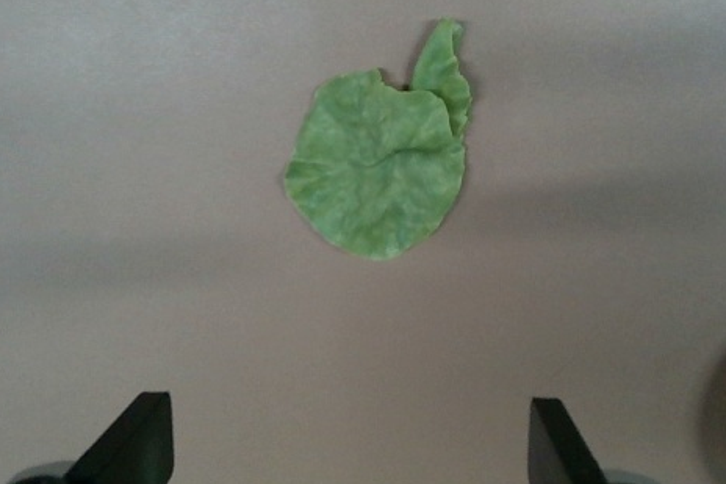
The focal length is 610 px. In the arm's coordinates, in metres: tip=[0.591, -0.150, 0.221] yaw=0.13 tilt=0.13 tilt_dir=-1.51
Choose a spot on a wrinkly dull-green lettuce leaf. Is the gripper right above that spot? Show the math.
Wrinkly dull-green lettuce leaf: pixel (376, 168)
Spot straight below the gripper: (375, 220)
Offset right in the picture ≈ 0.001 m
Offset up in the picture ≈ 0.032 m
Picture right, in the arm's axes = (cos(yaw), sin(yaw)) = (cos(0.13), sin(0.13)) = (0.992, 0.130)
Picture up, in the arm's axes = (-sin(yaw), cos(yaw)) = (-0.130, 0.992)
Move = offset right * picture right + offset up * picture up = 0.001 * (0.992, 0.130) + 0.032 * (-0.130, 0.992) = (-0.003, 0.032) m
Goal = tip + move = (0.591, -0.150) + (-0.003, 0.032) = (0.588, -0.118) m
Length of the move = sqrt((-0.003)^2 + 0.032^2) = 0.032 m
Lined up (within 0.02 m)? 0.032 >= 0.02, so no
